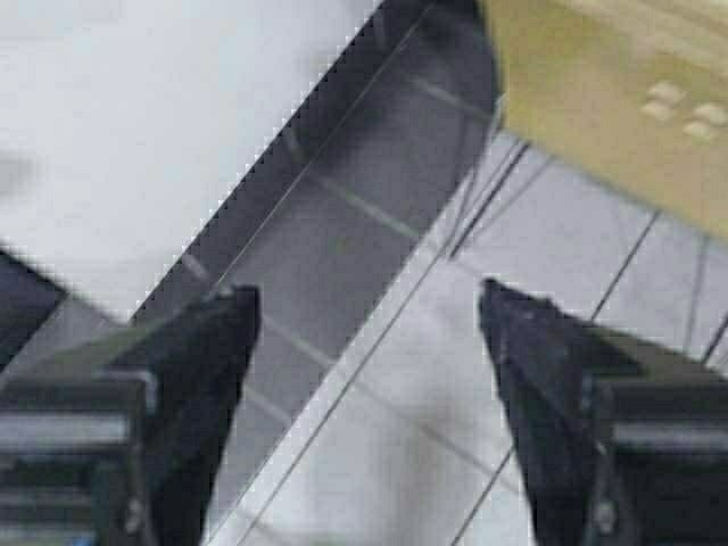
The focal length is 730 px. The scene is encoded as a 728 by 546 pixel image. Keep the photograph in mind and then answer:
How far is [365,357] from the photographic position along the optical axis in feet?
4.003

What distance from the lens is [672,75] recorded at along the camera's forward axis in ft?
1.976

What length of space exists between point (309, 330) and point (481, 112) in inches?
20.27

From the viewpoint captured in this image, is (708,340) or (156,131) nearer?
(156,131)

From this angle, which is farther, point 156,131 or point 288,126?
point 288,126

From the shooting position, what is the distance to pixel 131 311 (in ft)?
3.586

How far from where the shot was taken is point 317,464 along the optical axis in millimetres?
1172

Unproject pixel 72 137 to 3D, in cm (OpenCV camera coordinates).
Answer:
(-34.2, -12.6, 77.6)

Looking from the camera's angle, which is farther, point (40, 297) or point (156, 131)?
point (40, 297)

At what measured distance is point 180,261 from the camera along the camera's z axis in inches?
44.47

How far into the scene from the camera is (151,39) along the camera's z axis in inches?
31.44

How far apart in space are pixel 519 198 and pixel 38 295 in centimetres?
83.7

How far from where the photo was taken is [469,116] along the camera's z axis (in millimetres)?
1365

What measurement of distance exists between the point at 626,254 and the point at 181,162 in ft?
2.444

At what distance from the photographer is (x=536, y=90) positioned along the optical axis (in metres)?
0.756

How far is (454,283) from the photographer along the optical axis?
1257 millimetres

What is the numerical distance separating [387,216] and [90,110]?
61.5cm

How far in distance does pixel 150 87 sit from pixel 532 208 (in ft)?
2.299

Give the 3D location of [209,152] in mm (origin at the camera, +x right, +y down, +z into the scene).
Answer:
(-260, -144, 1030)

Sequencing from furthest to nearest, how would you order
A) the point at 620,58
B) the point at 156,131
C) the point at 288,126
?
the point at 288,126
the point at 156,131
the point at 620,58

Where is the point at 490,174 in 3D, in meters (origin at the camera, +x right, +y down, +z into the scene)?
(0.172, -0.146, 1.327)

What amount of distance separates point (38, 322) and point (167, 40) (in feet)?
2.187

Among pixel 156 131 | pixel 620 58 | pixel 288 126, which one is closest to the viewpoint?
pixel 620 58
